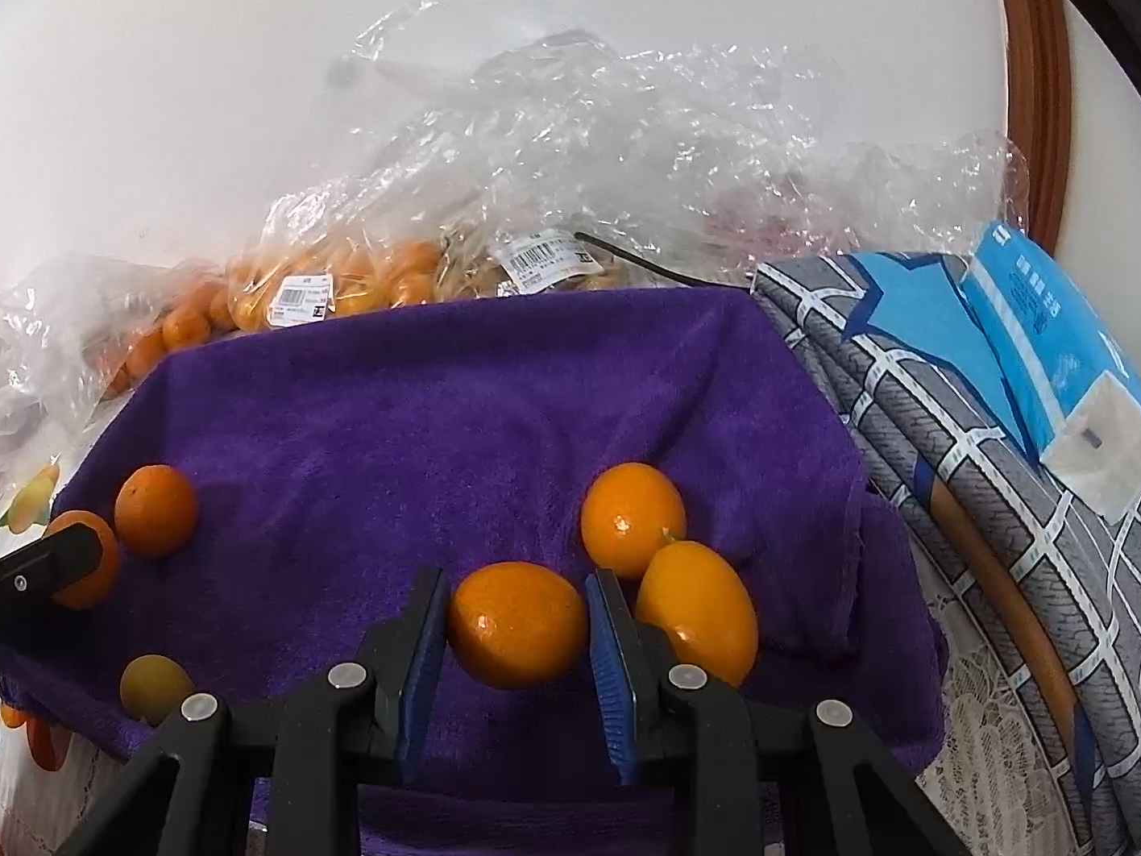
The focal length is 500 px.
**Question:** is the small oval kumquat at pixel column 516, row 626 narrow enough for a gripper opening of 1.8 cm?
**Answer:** no

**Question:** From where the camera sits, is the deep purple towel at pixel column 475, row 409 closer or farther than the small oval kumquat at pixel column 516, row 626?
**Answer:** farther

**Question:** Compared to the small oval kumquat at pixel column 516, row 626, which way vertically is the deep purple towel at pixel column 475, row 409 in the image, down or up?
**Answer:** up

